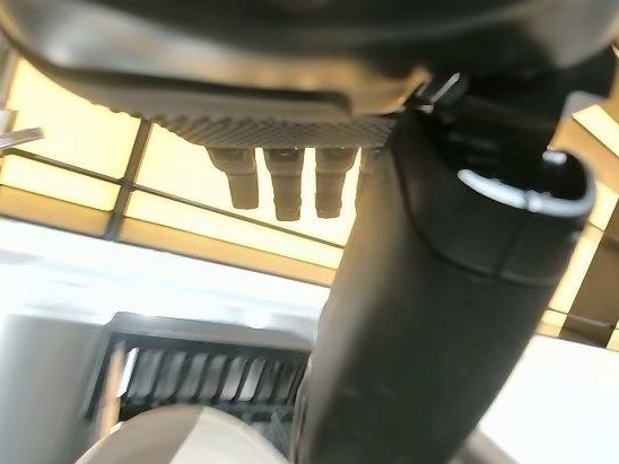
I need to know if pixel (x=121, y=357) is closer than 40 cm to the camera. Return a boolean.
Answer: true
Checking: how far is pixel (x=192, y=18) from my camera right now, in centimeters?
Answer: 4.6 cm
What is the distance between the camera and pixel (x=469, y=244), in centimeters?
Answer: 4.7 cm
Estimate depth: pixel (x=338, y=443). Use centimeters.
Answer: 6.8 cm
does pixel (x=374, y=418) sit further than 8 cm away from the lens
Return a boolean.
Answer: false
